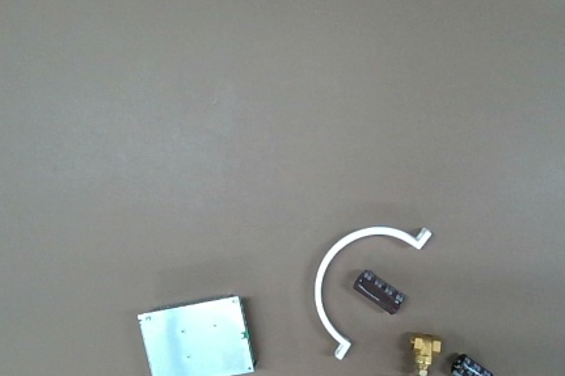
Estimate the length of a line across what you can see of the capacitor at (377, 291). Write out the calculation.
Real size ≈ 6.6 cm
Opposite edges: (357, 276), (399, 307)
Size in pixels = √((399 - 357)² + (307 - 276)²) = 52 px
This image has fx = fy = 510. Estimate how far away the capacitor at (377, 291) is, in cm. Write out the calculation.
Distance from the camera = focal length · real size / size in pixels = 510 · 6.6 / 52 = 64.7 cm
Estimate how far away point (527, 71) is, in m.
0.633
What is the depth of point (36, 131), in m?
0.648
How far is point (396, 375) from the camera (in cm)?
67.7
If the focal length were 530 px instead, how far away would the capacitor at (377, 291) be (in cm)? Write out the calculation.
Distance from the camera = focal length · real size / size in pixels = 530 · 6.6 / 52 = 67.3 cm
